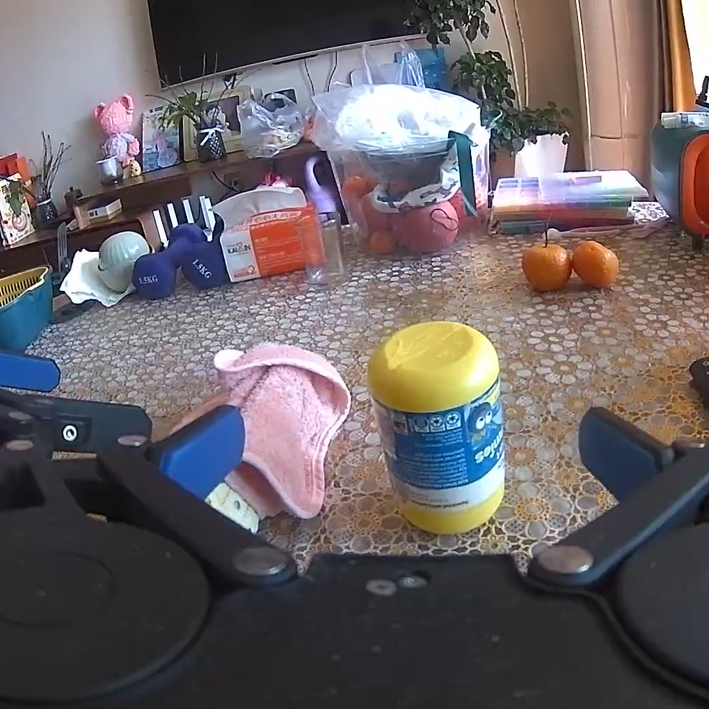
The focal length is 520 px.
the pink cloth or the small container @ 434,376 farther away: the pink cloth
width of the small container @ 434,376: 57 mm
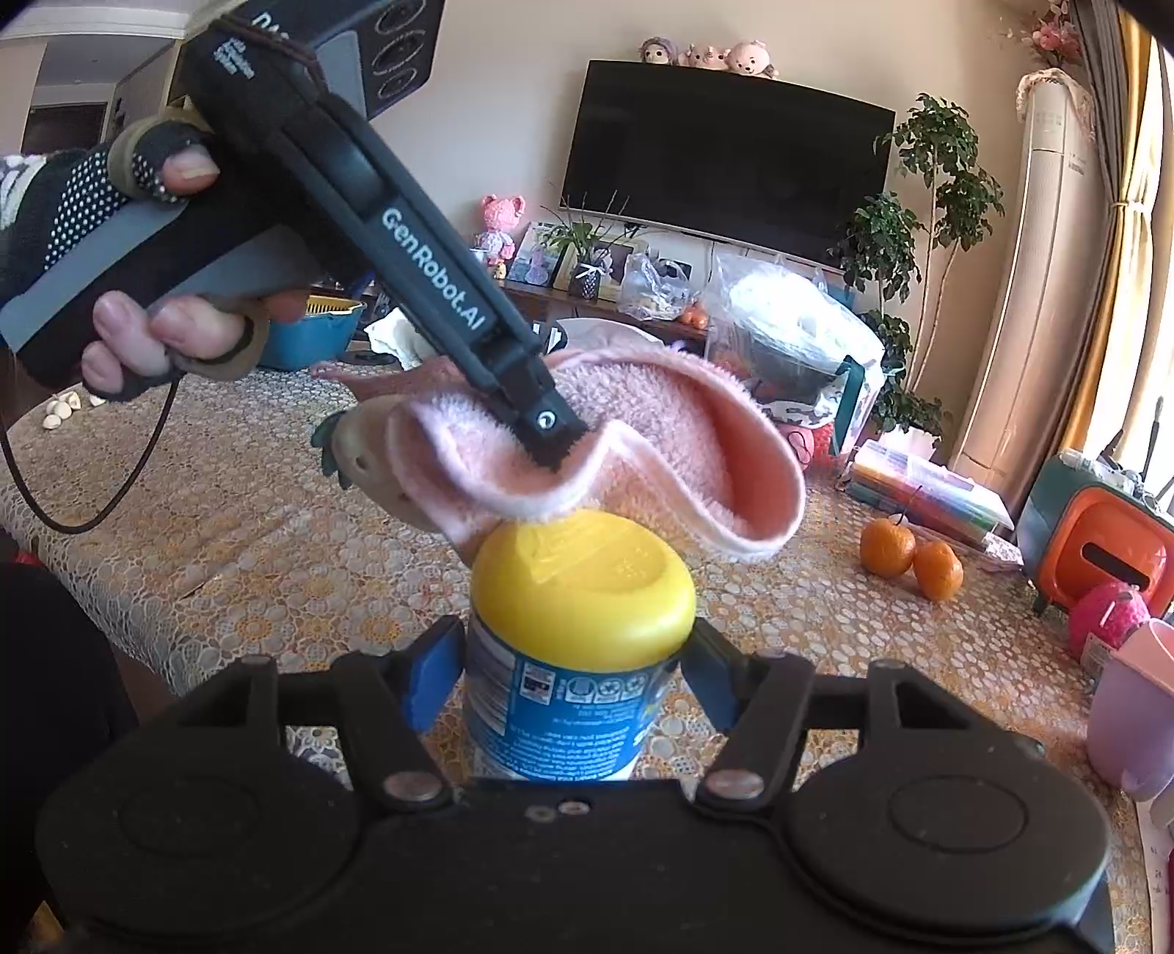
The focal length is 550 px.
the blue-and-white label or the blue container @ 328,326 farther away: the blue container
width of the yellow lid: 48 mm
